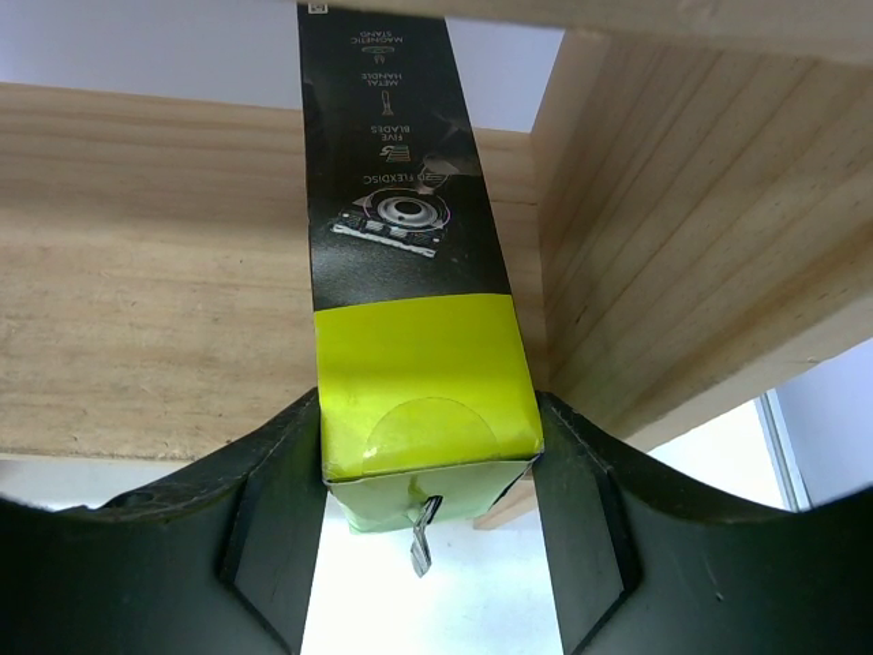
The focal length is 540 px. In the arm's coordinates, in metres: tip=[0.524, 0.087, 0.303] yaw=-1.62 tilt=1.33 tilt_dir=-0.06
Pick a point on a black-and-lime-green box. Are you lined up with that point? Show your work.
Black-and-lime-green box: pixel (426, 392)
Where the gripper would land if lowered vertically: (423, 393)
Gap right in the image ≈ -0.001 m
Gap up in the image ≈ -0.007 m
Image right, in the arm's axes = (cos(yaw), sin(yaw)) = (cos(-1.62), sin(-1.62)) = (-0.049, -0.999)
Image up, in the arm's axes = (-sin(yaw), cos(yaw)) = (0.999, -0.049)
Move = gap right * image right + gap up * image up = -0.001 * (-0.049, -0.999) + (-0.007) * (0.999, -0.049) = (-0.007, 0.001) m
New position = tip + move = (0.524, 0.087) + (-0.007, 0.001) = (0.517, 0.088) m
Distance to move = sqrt((-0.007)^2 + 0.001^2) = 0.007 m
Lined up (within 0.02 m)? 0.007 < 0.02, so yes
